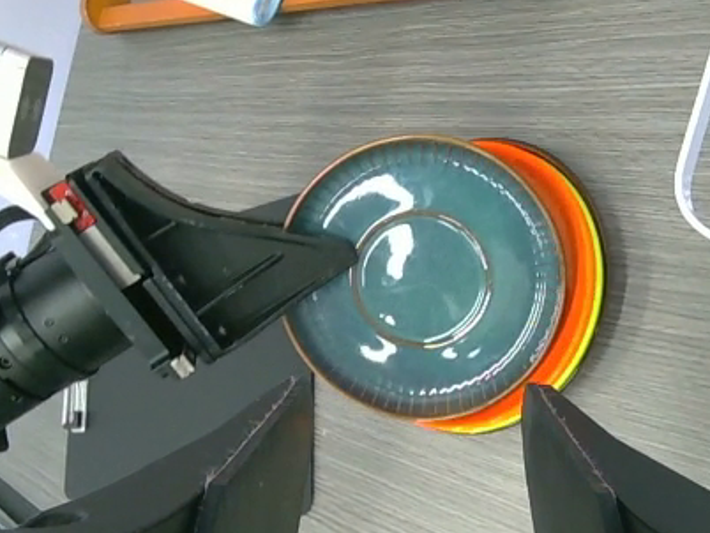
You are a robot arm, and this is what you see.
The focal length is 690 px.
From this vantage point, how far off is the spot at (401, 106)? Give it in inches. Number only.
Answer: 17.5
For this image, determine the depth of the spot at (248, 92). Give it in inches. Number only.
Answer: 21.8
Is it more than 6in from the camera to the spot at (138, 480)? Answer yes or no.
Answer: no
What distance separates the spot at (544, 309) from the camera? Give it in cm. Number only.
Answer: 30.5
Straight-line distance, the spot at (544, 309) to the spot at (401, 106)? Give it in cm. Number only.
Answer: 19.3
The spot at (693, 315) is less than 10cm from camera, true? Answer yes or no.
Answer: no
